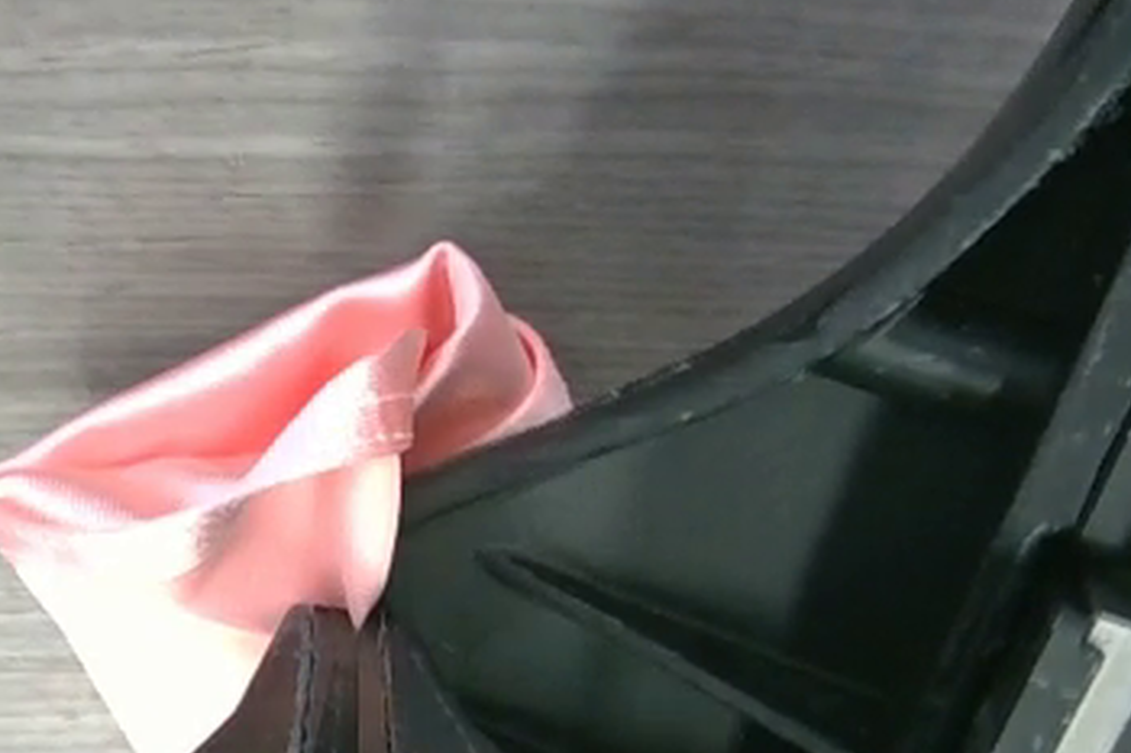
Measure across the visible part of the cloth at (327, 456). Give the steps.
True span ~ 7.1 cm
Edges: (66, 629), (524, 326)
Apparent span = sqrt((524 - 66)**2 + (629 - 326)**2) = 549 px
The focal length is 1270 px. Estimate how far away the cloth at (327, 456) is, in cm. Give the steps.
Distance from the camera = focal length * true span / apparent span = 1270 * 7.1 / 549 = 16.4 cm
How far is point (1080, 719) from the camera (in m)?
0.105
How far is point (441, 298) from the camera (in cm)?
16.5
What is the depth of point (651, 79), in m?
0.172
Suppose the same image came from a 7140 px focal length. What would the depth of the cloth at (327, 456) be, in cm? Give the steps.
Distance from the camera = focal length * true span / apparent span = 7140 * 7.1 / 549 = 92.3 cm
